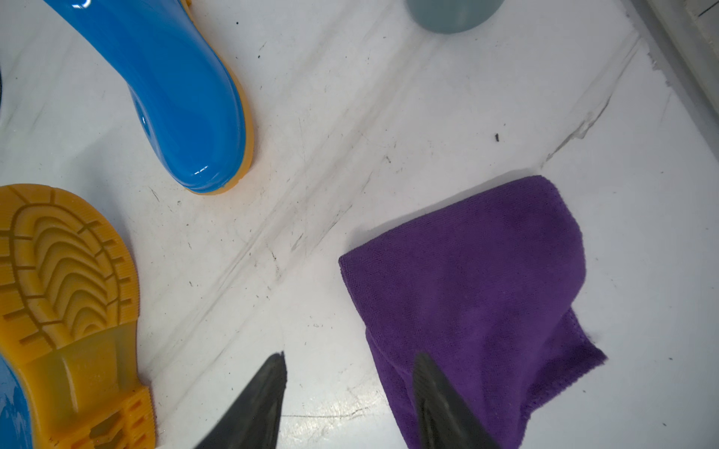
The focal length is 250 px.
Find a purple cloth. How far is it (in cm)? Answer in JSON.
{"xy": [467, 279], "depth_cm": 16.2}
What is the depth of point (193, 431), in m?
0.219
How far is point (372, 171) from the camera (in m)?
0.200
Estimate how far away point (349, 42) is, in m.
0.207
